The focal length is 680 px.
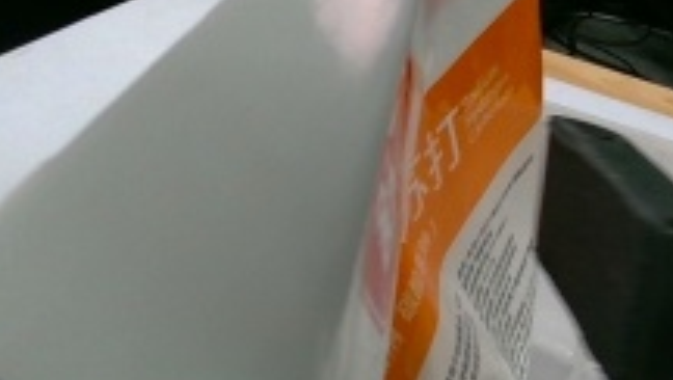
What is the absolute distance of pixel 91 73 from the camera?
402 mm

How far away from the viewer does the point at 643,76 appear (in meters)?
1.625

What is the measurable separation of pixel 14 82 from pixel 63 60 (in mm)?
32

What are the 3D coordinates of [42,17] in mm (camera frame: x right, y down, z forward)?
(-418, -247, 959)

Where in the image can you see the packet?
(322,241)

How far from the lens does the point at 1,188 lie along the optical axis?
12.71 inches

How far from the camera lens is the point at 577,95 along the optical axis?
1.242ft

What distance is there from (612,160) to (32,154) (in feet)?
1.044

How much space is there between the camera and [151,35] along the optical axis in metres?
0.437

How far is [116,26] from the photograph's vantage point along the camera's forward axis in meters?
0.448

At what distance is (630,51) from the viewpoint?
1.710m

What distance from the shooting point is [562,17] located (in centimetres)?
178.5

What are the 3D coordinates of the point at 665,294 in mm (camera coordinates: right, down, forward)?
(36, 12, 75)
